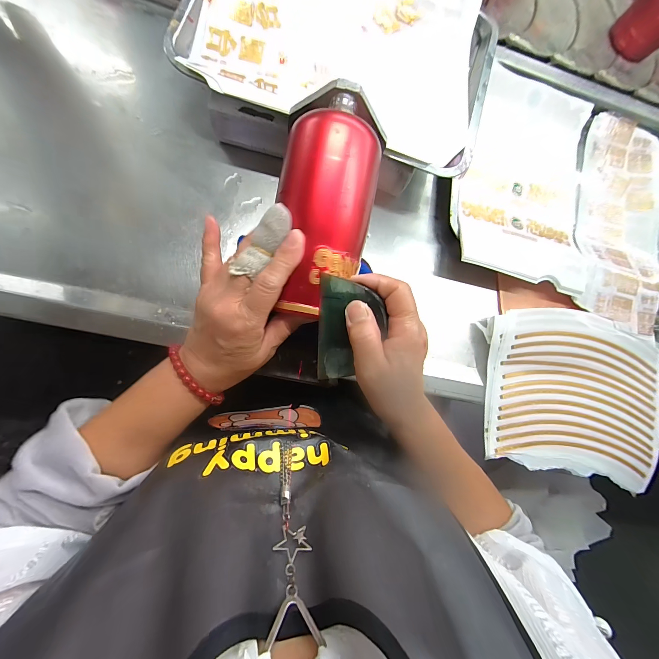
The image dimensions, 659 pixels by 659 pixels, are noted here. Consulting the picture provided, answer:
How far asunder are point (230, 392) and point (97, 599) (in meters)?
0.212

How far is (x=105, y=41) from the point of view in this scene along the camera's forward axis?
0.343 metres

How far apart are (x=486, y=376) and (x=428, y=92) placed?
1.188 feet

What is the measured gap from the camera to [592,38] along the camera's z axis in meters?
0.453

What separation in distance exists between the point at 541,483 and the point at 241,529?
3.313 ft

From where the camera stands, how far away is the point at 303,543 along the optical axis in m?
0.165

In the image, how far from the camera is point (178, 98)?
347 mm

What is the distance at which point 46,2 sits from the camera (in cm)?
33.8

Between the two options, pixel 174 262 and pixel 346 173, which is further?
pixel 174 262

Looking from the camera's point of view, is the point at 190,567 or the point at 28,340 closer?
the point at 190,567

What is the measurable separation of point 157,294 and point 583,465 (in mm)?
561

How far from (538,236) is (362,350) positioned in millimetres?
358

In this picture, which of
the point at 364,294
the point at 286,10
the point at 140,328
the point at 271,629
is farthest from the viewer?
the point at 286,10

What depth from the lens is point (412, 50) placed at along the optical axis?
35.4 cm

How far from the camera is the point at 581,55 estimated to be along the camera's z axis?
43.4cm

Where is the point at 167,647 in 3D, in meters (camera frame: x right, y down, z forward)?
(-0.066, 0.129, 0.114)

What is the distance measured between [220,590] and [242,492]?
0.171 feet

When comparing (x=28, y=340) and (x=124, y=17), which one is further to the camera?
(x=28, y=340)

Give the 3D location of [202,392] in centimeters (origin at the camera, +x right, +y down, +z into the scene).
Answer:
(-10.8, 5.4, 24.0)

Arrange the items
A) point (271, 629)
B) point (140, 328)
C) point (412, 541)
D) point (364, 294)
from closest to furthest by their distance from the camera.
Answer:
point (271, 629)
point (412, 541)
point (364, 294)
point (140, 328)

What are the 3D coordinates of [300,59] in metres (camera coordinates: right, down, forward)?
(-0.034, -0.312, 0.324)

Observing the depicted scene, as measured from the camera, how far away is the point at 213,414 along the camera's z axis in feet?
1.059

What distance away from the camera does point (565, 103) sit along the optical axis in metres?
0.420
